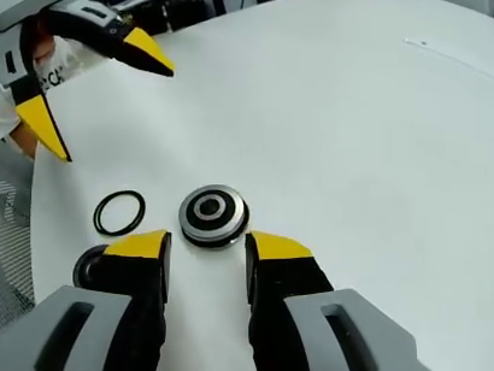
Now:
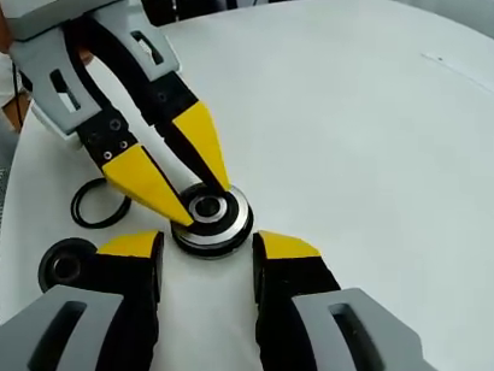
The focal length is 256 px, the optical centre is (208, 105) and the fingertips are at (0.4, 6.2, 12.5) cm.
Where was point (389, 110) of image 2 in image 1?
[375, 101]
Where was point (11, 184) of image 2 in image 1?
[33, 205]
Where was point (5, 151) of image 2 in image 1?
[22, 174]
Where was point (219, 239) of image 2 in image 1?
[222, 232]
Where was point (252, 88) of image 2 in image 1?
[243, 93]
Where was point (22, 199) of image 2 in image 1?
[46, 217]
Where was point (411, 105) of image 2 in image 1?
[396, 94]
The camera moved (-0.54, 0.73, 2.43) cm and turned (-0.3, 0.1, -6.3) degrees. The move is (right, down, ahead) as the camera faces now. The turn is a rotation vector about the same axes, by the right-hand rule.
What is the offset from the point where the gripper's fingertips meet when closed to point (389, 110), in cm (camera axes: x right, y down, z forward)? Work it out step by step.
In image 1: (375, 101)
Lens distortion: too large to triangulate
Estimated depth ≈ 20.0 cm
Right of the camera ≈ 17.3 cm
Down from the camera ≈ 0.4 cm
Offset = (right, down, depth) - fingertips = (17.3, 0.4, 20.0) - (0.4, 6.2, 12.5) = (16.9, -5.8, 7.5) cm
Between the fingers? no
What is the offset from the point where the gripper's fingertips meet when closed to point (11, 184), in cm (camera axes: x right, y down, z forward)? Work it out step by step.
In image 1: (33, 205)
Lens distortion: too large to triangulate
Estimated depth ≈ 16.8 cm
Right of the camera ≈ -17.4 cm
Down from the camera ≈ 7.0 cm
Offset = (right, down, depth) - fingertips = (-17.4, 7.0, 16.8) - (0.4, 6.2, 12.5) = (-17.8, 0.8, 4.3) cm
Between the fingers? no
